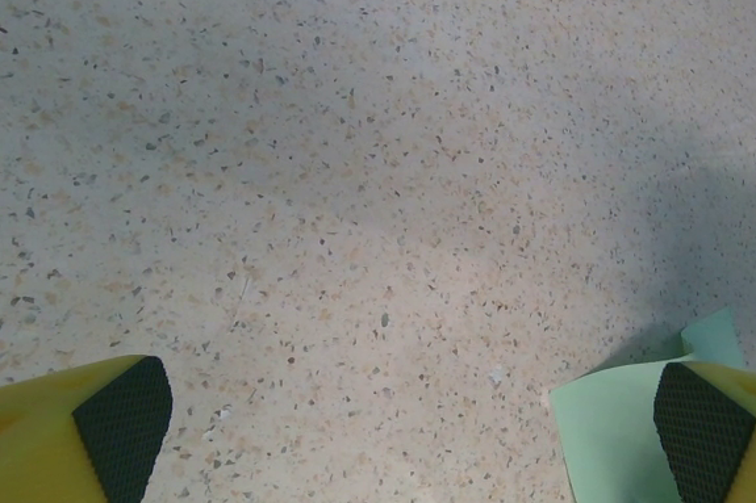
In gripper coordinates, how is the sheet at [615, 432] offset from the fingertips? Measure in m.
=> 0.107 m to the right, then 0.159 m down, then 0.115 m forward
